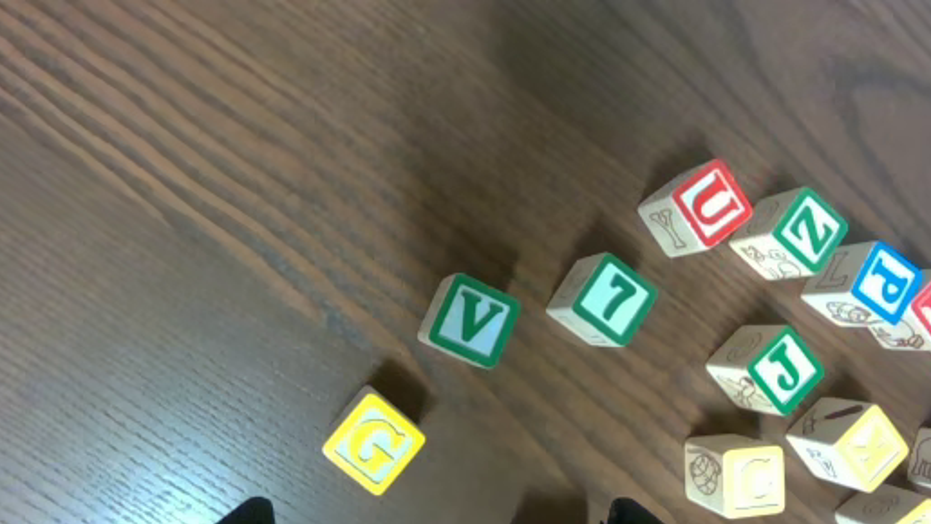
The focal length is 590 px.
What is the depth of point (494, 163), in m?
0.268
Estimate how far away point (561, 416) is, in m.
0.273
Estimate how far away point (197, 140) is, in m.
0.247
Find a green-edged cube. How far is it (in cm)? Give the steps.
Position in the image: (604, 299)
Edges: (568, 276), (639, 326)
Size in the image = sqrt((639 - 568)^2 + (326 - 276)^2) = 87 px
Real size ≈ 3.7 cm
Depth = focal length * real size / size in the image = 590 * 3.7 / 87 = 25.1 cm
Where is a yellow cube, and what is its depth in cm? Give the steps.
Position in the image: (376, 441)
Edges: (340, 415), (405, 467)
Size in the image = sqrt((405 - 340)^2 + (467 - 415)^2) = 83 px
Real size ≈ 3.3 cm
Depth = focal length * real size / size in the image = 590 * 3.3 / 83 = 23.5 cm
